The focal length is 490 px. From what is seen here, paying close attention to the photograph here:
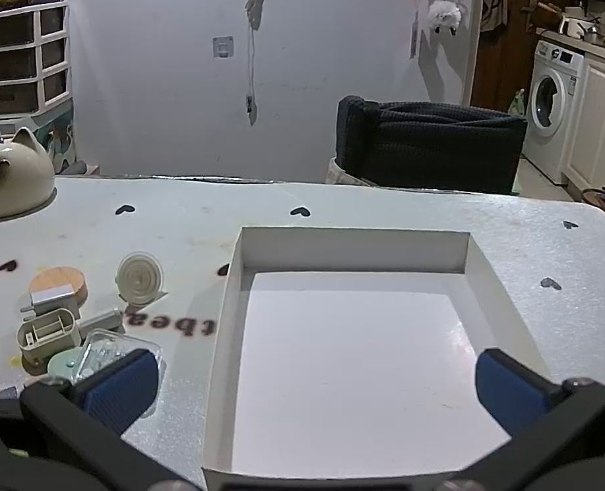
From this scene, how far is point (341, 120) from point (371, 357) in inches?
22.17

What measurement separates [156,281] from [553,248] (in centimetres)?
51.9

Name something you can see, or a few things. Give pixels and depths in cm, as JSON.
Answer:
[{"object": "tray", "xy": [350, 354], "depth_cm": 44.2}]

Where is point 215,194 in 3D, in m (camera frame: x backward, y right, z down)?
(-0.732, -0.131, -0.077)

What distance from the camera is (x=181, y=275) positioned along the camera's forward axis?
0.547 meters

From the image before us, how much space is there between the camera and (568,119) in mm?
2466

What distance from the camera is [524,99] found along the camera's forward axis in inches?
119.04

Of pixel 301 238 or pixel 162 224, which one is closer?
pixel 301 238

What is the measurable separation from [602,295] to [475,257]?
184 millimetres

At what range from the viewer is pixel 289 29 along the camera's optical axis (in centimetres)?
119.0

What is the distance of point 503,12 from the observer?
2851 mm

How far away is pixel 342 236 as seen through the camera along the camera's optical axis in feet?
1.791

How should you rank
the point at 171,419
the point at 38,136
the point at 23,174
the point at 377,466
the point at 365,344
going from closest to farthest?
the point at 377,466 → the point at 171,419 → the point at 365,344 → the point at 23,174 → the point at 38,136

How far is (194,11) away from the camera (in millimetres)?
1173

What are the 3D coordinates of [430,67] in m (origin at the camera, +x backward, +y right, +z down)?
(-1.218, 0.338, -0.473)

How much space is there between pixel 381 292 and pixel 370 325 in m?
0.058

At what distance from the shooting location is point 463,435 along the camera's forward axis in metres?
0.359

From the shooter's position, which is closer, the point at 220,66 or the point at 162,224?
the point at 162,224
